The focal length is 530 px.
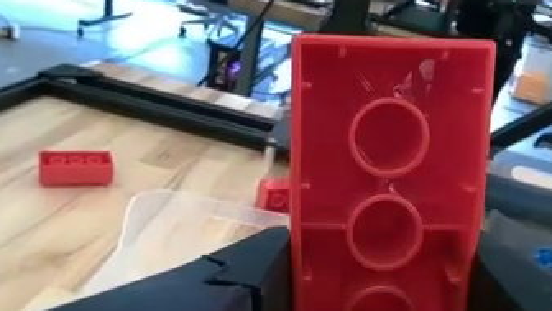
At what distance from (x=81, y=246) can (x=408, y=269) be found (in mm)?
393

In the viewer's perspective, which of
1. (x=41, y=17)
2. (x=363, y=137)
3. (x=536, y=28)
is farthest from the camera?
(x=41, y=17)

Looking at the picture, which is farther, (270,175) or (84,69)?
(84,69)

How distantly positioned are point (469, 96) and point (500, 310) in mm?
35

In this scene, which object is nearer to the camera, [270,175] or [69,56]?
[270,175]

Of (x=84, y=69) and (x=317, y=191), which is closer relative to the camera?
(x=317, y=191)

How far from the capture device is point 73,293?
386 mm

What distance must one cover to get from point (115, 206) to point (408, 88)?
1.477 feet

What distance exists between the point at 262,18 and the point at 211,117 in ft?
4.403

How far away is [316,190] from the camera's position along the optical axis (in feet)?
0.299

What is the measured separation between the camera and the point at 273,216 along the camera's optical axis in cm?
52.5

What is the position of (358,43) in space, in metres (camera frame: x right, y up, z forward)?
(0.014, 0.018, 0.087)

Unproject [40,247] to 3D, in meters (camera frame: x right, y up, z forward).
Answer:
(-0.182, -0.072, 0.428)

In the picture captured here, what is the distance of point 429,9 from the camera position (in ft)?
6.552

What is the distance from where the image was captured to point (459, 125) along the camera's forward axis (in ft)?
0.288

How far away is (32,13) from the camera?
13.773ft

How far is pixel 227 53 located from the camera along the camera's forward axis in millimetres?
2698

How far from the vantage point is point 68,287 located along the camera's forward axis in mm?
393

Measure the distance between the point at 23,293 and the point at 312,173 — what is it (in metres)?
0.352

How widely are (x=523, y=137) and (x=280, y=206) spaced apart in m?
0.294

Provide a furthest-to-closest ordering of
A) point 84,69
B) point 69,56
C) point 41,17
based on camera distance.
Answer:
point 41,17
point 69,56
point 84,69

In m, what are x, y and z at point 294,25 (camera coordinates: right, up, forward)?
(0.073, 0.471, 1.942)

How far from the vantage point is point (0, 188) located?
0.496 metres
